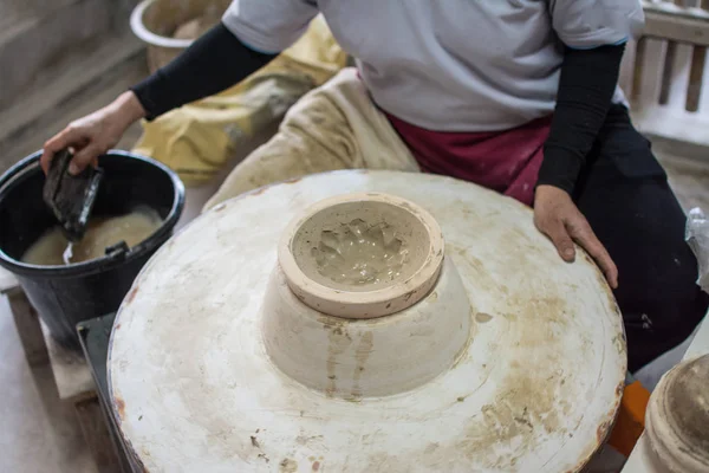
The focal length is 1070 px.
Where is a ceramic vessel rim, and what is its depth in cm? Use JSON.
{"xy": [362, 296], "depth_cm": 135.0}
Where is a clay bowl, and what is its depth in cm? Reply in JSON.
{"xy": [364, 298], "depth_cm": 134.7}
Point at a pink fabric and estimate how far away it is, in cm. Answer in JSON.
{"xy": [482, 155], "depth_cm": 175.9}
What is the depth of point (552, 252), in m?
1.55
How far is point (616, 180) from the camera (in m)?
1.68
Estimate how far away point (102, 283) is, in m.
1.84
